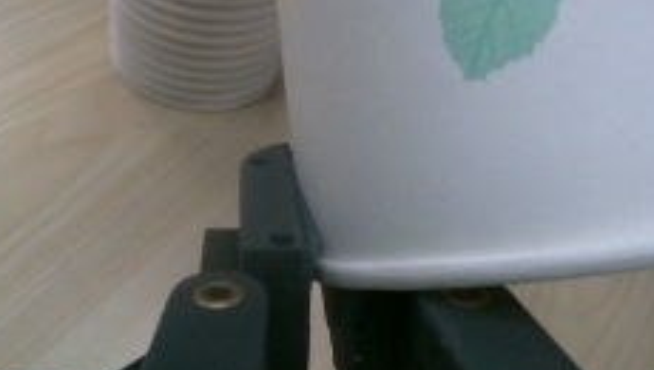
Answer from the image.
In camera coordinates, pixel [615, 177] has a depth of 0.071m.
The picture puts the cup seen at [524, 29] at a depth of 0.072m.
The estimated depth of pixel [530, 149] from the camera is 0.072m.
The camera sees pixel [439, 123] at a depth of 0.075m.
